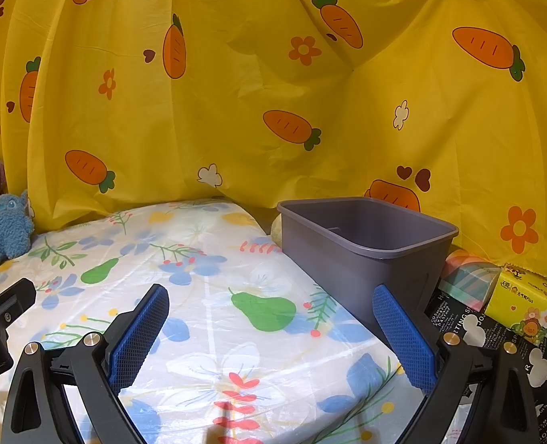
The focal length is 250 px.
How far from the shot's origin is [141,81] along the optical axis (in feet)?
1.375

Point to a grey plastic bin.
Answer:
[368, 246]

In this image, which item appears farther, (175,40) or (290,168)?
(290,168)

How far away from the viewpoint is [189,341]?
0.227 meters

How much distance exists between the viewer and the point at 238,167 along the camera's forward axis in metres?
0.610

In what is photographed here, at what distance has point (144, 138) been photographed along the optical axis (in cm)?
48.3

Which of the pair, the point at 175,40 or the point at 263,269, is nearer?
the point at 263,269

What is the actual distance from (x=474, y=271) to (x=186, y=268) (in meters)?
0.490

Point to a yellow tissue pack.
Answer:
[524, 302]

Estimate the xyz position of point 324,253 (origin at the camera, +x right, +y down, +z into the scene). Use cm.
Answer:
(6.2, 3.8, 29.5)

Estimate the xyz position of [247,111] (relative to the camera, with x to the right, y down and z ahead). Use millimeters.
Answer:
(-68, -289, 599)

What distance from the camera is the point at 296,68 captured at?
0.558 meters

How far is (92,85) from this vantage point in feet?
1.443

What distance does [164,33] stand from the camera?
1.233 feet

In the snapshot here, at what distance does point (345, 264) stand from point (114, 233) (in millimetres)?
480

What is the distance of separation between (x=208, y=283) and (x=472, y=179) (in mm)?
504

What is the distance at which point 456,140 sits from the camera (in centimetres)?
37.2

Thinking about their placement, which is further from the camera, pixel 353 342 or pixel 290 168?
pixel 290 168

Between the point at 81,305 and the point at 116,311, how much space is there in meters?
0.067
